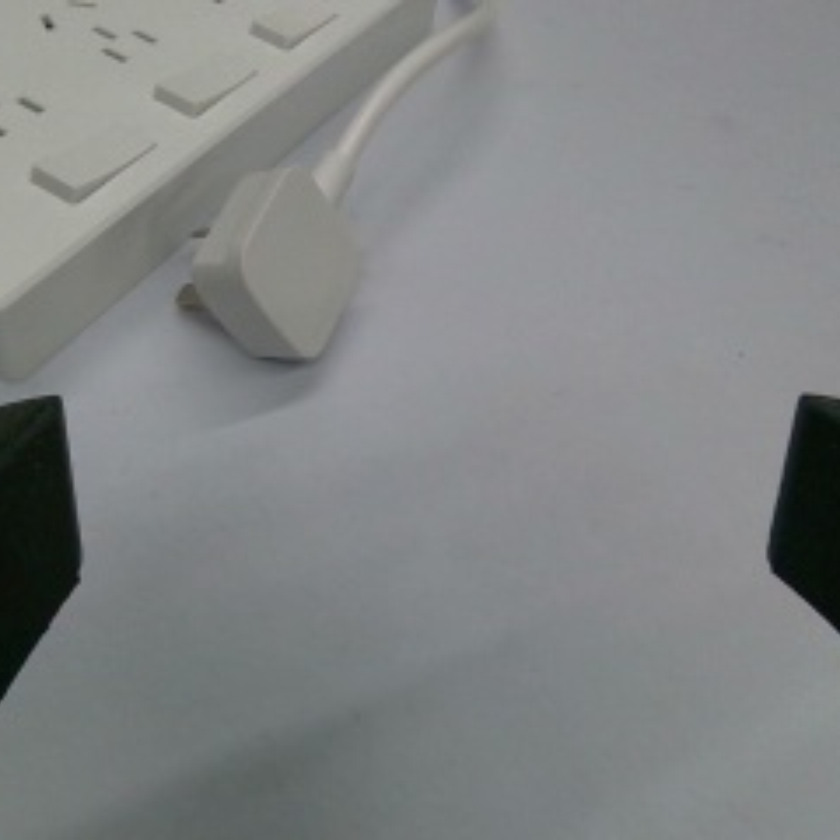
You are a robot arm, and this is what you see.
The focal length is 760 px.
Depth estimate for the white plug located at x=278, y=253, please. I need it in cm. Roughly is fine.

About 17 centimetres

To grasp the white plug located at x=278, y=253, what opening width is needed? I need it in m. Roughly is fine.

About 0.04 metres

